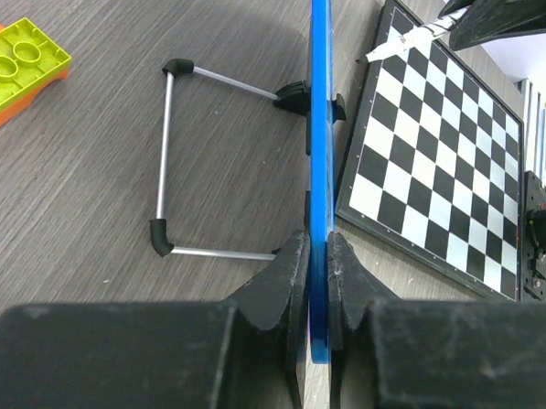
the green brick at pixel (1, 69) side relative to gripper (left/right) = left
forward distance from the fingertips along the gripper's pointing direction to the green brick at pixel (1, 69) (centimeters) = 11.4
